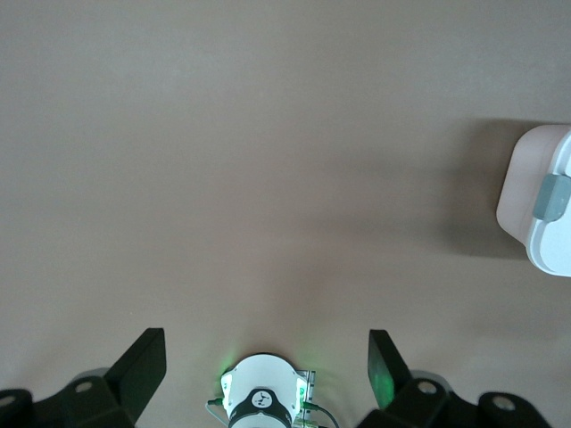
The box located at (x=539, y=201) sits 0.483 m from the camera.
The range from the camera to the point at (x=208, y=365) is 0.754 m.
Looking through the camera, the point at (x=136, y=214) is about 0.644 m away.
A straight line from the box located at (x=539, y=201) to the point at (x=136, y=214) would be 0.657 m long.
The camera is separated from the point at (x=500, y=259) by 0.676 m.
